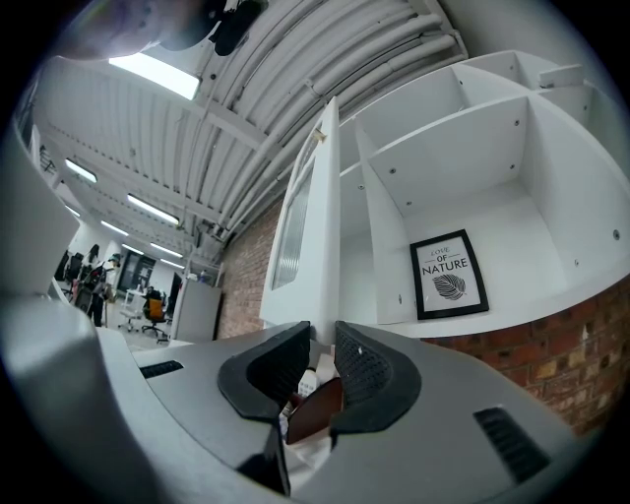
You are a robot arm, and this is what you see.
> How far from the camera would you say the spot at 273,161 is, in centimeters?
Roughly 124.2 cm.
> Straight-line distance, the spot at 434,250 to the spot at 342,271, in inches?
They're about 11.4 in apart.
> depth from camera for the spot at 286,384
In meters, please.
Approximately 0.072 m.
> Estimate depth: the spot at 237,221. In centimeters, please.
Close to 210.7 cm.
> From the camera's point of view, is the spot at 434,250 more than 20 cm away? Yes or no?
Yes.
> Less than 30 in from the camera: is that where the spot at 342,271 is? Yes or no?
Yes.
